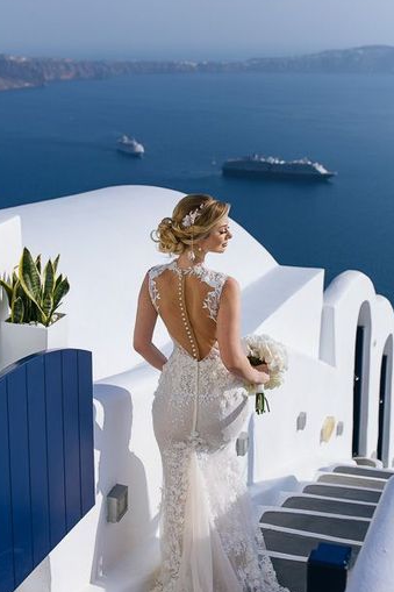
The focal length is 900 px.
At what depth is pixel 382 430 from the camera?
16236 millimetres

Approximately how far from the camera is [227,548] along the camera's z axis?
4138 millimetres

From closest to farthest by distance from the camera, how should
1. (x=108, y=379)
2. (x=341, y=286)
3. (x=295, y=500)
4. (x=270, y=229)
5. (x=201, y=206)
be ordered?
(x=201, y=206) < (x=108, y=379) < (x=295, y=500) < (x=341, y=286) < (x=270, y=229)

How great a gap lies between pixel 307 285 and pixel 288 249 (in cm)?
5874

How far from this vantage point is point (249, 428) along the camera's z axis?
6873mm

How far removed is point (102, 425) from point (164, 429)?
0.32m

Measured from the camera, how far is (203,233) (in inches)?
149

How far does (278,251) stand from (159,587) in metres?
64.2

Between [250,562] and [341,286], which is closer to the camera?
[250,562]

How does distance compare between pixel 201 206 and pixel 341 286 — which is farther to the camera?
pixel 341 286

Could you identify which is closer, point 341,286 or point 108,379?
point 108,379

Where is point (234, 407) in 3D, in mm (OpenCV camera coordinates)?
(169, 507, 4123)

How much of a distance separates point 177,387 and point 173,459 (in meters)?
0.35

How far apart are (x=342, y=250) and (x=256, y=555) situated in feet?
213

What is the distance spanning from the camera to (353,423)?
13.5m

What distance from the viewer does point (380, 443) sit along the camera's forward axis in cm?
1609

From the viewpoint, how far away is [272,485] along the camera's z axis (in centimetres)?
734

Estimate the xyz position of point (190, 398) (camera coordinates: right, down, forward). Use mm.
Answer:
(-32, 462, 4090)

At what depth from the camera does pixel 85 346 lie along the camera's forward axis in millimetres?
6377

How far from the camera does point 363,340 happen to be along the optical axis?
1361 centimetres

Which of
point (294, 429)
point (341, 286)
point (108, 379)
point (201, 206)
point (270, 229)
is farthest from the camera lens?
point (270, 229)

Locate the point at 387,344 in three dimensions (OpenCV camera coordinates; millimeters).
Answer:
(3202, 817, 15202)

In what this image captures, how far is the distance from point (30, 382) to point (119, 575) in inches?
55.1
